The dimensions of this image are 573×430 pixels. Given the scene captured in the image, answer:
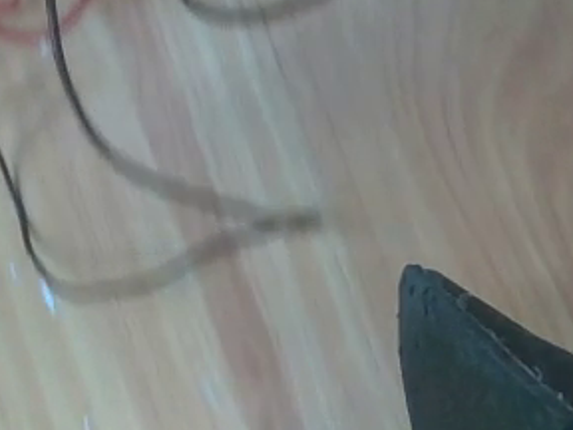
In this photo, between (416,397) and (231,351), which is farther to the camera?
(231,351)

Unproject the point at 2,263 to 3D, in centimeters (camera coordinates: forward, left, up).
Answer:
(24.4, 8.3, -1.4)

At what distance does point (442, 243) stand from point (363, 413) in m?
0.046

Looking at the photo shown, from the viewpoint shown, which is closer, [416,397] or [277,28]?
[416,397]

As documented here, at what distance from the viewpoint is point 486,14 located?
194mm

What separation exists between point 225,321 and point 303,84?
0.210 feet

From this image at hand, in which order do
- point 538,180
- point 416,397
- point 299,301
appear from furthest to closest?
1. point 299,301
2. point 538,180
3. point 416,397

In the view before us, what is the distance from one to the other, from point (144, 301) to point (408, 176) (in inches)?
3.10

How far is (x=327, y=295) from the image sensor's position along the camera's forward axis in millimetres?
213

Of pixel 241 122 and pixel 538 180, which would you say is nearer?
pixel 538 180

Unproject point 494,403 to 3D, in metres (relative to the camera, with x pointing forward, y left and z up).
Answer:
(0.103, -0.024, -0.022)

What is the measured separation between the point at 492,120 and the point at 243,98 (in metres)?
0.060

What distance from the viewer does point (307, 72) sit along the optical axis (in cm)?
20.8

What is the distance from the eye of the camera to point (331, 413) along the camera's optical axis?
0.215 metres

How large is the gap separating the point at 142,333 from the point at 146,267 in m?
0.018

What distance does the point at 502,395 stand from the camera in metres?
0.100

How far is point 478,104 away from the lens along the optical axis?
0.644 feet

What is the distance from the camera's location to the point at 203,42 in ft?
0.710

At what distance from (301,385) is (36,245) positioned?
85 mm

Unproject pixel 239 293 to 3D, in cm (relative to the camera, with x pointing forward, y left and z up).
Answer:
(22.0, 1.2, -2.0)

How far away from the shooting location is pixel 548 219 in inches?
7.65

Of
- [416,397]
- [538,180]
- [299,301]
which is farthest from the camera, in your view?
[299,301]

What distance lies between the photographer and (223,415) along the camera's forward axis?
0.225 m
